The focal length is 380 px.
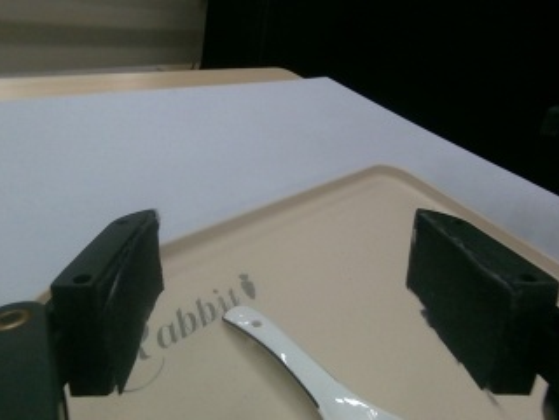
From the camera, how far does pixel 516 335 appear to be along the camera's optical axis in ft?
0.237

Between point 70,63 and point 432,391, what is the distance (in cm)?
157.4

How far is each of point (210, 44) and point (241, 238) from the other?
1304mm

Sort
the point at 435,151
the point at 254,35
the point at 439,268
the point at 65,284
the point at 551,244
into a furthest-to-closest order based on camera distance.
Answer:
1. the point at 254,35
2. the point at 435,151
3. the point at 551,244
4. the point at 439,268
5. the point at 65,284

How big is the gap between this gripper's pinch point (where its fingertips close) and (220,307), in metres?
0.118

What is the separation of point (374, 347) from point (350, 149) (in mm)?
270

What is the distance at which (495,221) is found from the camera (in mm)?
406

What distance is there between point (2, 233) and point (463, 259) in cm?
24.0

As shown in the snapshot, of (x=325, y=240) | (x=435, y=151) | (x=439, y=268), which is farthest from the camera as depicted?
(x=435, y=151)

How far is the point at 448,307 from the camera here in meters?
0.090

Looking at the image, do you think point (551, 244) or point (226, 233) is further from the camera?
point (551, 244)

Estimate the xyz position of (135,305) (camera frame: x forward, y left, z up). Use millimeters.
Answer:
(82, 32, -21)

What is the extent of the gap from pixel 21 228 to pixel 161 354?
122mm

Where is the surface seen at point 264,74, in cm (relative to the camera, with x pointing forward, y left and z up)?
(66.1, 2.7, 23.6)

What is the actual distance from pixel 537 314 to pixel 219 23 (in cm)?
148.1

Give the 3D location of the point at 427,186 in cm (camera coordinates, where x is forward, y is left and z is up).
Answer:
(40.0, -15.0, 2.4)

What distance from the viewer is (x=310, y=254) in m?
0.275

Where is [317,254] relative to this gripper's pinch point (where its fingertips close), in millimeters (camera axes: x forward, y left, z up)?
(164, -26, -25)

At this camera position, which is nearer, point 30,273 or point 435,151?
point 30,273

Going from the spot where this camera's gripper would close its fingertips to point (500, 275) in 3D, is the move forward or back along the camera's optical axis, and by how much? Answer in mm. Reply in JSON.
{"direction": "back", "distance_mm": 40}

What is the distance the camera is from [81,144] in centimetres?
30.4

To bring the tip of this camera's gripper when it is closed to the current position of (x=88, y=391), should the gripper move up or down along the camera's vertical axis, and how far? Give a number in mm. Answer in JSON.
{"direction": "down", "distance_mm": 27}

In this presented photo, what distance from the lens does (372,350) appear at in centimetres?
22.5

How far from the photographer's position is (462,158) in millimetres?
531

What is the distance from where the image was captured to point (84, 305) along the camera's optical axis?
0.065 meters

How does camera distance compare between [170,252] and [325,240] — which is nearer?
[170,252]

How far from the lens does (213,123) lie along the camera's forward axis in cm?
40.5
